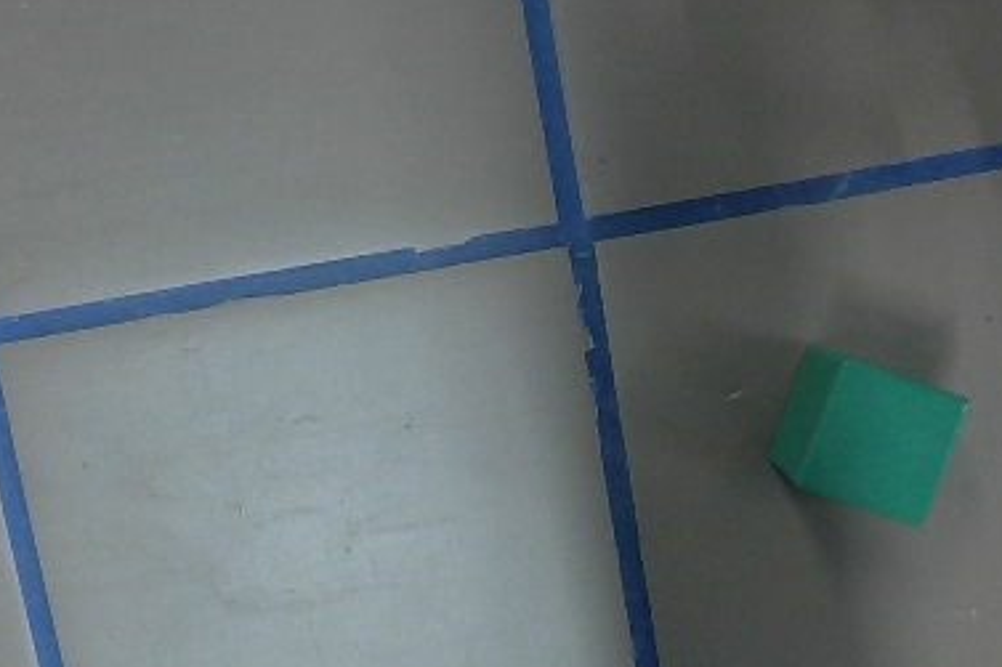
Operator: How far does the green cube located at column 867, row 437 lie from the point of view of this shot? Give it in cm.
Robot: 45 cm.
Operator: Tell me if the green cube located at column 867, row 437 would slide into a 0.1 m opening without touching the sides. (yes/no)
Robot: Yes.
